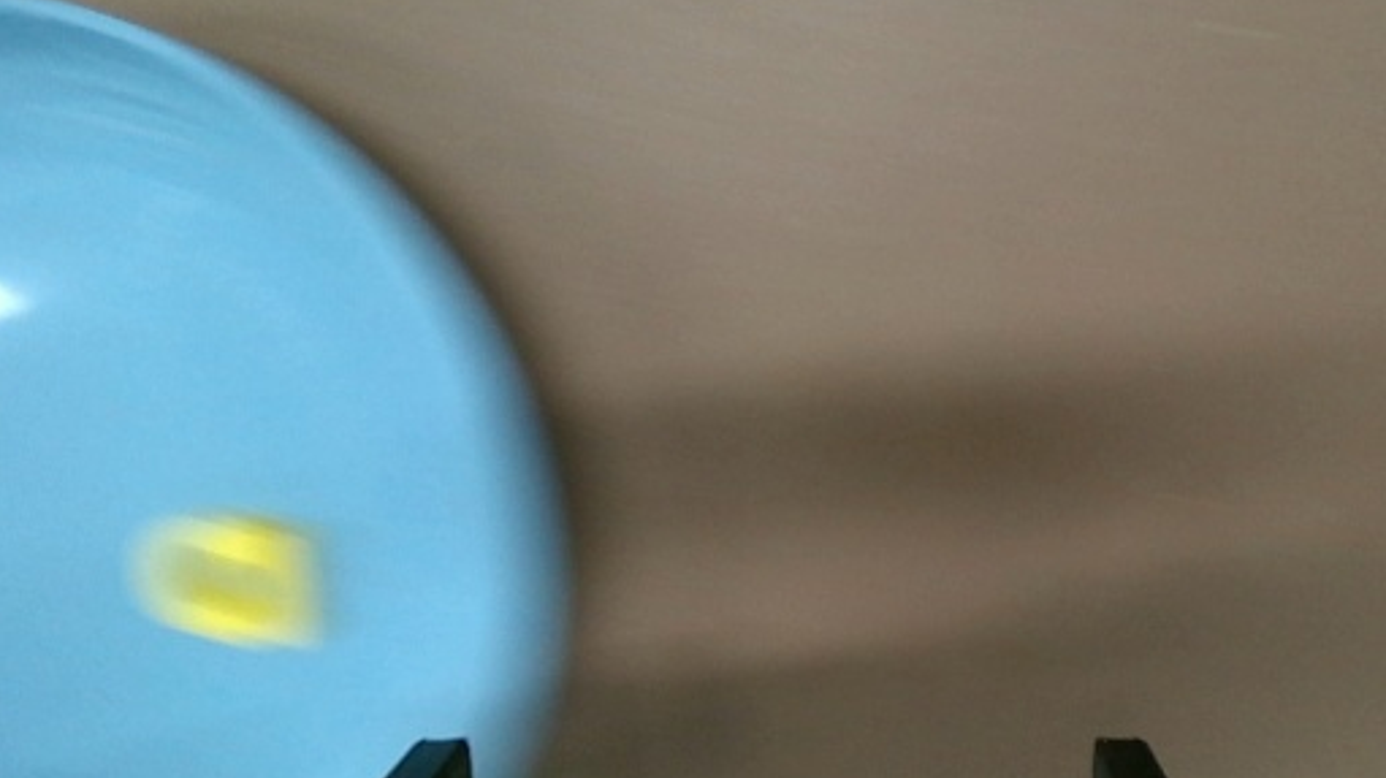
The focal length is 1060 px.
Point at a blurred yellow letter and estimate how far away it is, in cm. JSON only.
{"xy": [234, 578], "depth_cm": 20.9}
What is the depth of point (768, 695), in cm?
21.7
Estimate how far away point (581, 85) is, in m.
0.20
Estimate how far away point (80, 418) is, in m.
0.21
